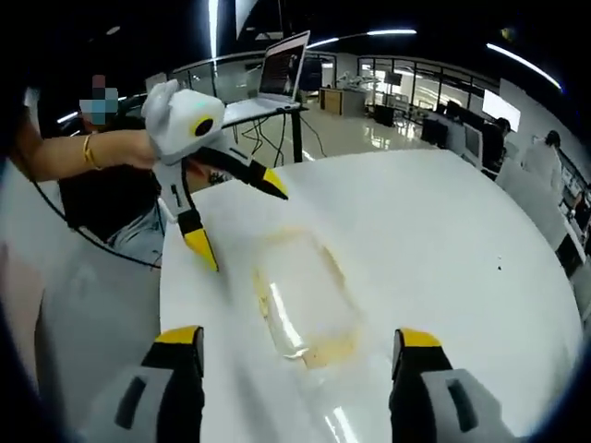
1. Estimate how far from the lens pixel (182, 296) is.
23.2 centimeters
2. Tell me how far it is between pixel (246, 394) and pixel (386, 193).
43.1 centimeters
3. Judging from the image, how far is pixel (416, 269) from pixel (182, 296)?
34.5 centimeters
